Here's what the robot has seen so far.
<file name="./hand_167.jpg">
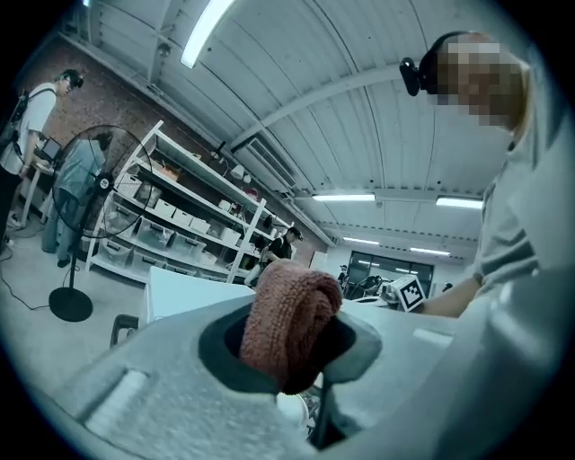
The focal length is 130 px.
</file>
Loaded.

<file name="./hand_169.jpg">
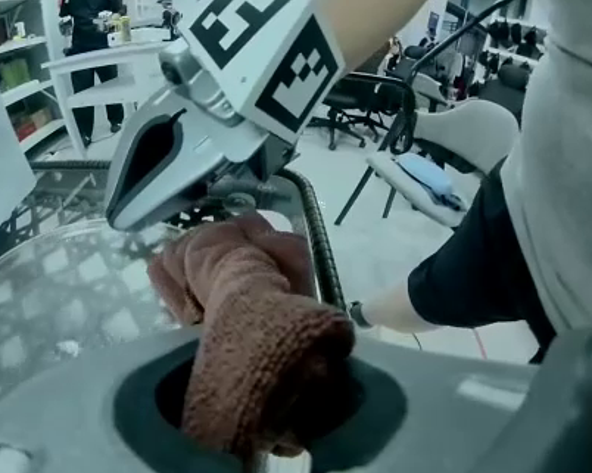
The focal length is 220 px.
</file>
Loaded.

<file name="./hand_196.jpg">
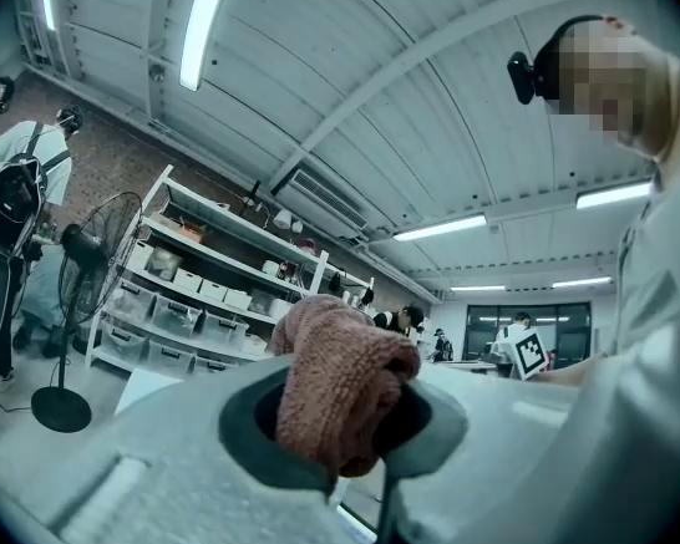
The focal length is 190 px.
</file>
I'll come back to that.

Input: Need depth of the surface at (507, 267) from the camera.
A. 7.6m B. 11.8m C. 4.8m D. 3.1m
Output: D. 3.1m
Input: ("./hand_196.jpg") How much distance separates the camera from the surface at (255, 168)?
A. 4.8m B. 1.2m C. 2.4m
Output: C. 2.4m
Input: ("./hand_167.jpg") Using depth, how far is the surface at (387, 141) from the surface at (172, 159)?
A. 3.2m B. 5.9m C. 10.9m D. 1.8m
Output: A. 3.2m
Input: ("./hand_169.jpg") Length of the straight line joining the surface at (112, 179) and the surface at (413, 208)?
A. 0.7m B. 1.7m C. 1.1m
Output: B. 1.7m
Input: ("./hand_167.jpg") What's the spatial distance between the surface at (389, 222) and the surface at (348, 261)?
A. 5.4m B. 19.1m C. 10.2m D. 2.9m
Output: D. 2.9m
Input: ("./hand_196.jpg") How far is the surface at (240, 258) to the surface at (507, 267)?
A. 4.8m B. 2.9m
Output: A. 4.8m
